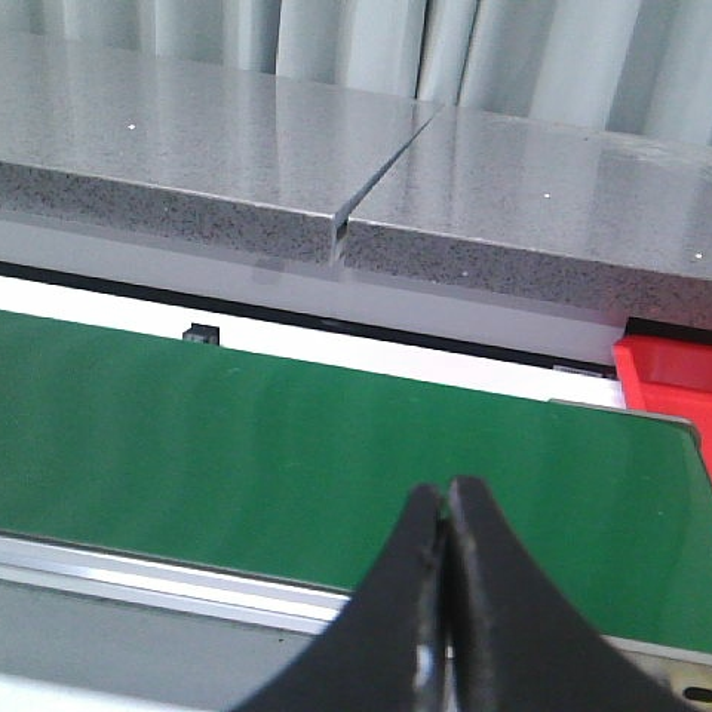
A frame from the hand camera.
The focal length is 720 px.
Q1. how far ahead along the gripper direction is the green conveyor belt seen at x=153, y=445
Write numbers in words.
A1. Seventeen centimetres.

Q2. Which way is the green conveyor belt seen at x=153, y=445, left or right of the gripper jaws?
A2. Left.

